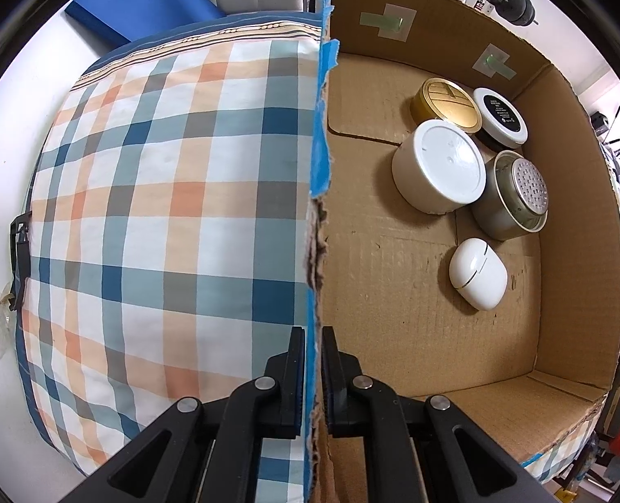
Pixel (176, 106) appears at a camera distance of 0.195 m.
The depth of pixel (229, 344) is 0.169 m.
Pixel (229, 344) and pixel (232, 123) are 0.184 m apart.
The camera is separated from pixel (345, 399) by 0.068 m.
